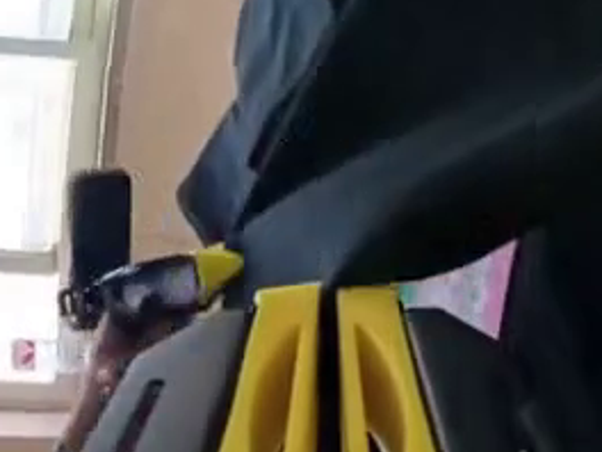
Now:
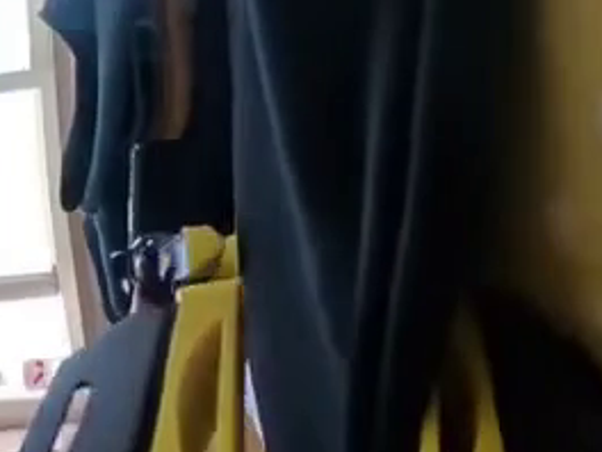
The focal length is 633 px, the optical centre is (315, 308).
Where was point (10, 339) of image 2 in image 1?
out of view
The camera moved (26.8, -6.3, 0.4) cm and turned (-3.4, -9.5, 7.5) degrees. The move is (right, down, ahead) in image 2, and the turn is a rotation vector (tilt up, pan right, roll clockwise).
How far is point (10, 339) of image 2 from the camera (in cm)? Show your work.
Same point in image 1: out of view, so can't triangulate
Depth by eye ≈ 159.1 cm
